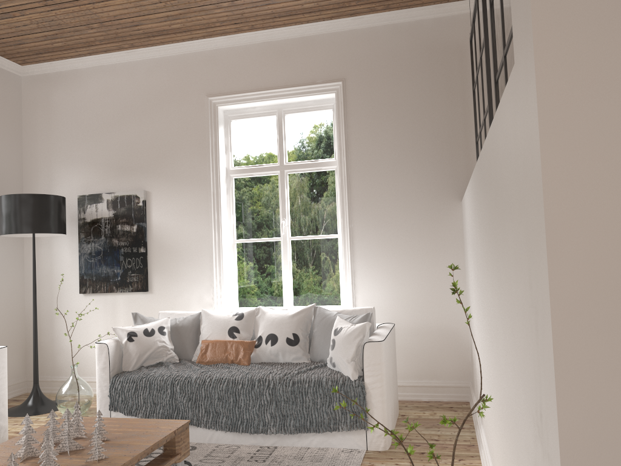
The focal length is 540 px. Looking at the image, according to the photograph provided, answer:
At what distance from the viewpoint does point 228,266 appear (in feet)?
15.7

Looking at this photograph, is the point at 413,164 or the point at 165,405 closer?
the point at 165,405

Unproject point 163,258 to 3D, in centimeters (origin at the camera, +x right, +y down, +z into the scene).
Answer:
(-131, 23, 478)

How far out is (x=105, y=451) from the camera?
2.35 meters

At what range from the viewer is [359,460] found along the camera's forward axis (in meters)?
2.99

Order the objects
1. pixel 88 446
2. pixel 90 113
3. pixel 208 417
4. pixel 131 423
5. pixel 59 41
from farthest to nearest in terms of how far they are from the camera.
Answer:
pixel 90 113 > pixel 59 41 > pixel 208 417 > pixel 131 423 > pixel 88 446

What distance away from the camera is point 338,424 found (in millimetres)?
3165

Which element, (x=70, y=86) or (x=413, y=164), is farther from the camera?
(x=70, y=86)

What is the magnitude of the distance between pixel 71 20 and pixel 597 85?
4.32m

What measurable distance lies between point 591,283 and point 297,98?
3.94 m

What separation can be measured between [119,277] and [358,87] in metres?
2.68

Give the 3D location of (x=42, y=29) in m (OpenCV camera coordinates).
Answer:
(-2.18, -1.65, 4.37)

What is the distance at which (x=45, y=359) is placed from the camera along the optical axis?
5.03 metres

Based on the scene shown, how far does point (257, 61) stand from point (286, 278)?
1896 millimetres

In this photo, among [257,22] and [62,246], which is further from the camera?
[62,246]

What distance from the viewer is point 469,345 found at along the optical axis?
13.6 ft

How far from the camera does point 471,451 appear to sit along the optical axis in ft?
10.1

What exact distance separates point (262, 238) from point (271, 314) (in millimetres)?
1073

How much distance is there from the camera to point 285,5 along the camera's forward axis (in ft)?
13.6

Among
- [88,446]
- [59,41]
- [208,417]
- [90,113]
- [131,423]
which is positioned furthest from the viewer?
[90,113]

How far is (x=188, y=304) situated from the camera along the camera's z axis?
15.4 ft

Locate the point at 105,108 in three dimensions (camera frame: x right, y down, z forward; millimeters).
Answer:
(-1895, -1148, 4978)

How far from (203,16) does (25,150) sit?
7.51ft
